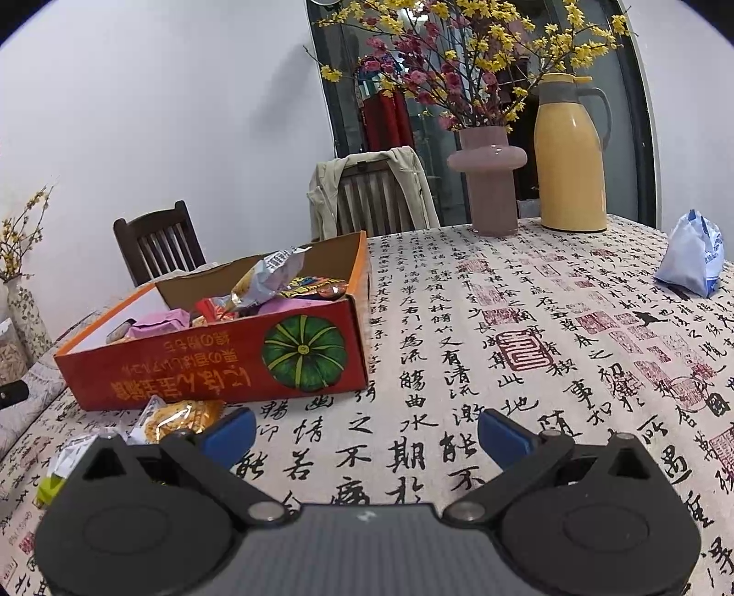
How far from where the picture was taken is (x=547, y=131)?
0.486 m

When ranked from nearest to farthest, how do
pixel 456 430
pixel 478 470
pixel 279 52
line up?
pixel 478 470 < pixel 456 430 < pixel 279 52

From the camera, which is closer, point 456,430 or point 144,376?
point 456,430

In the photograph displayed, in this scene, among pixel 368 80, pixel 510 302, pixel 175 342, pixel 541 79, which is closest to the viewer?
pixel 175 342

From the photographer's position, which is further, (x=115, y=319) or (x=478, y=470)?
(x=115, y=319)

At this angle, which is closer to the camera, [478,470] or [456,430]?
[478,470]

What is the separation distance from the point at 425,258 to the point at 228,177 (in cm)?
159.4

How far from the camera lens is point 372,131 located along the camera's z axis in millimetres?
1373

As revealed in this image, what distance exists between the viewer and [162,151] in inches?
42.01

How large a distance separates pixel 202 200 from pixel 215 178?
0.216m

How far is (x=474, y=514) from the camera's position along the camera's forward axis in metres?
0.055

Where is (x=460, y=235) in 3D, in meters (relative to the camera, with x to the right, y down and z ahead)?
(0.173, -0.178, 0.608)

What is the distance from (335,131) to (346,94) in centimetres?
26.3

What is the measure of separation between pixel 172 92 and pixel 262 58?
2.439ft

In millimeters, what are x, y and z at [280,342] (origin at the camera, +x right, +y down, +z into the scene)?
(-58, 8, 221)

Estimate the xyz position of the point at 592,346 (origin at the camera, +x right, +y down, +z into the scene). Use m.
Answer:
(0.176, 0.012, 0.225)

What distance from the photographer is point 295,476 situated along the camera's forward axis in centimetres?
17.8

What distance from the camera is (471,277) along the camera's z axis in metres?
0.399

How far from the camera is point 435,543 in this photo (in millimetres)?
48

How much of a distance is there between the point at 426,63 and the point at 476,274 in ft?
1.377

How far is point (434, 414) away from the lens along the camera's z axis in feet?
0.673

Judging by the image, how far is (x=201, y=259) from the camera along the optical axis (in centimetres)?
126.7

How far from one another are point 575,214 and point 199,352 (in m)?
0.626
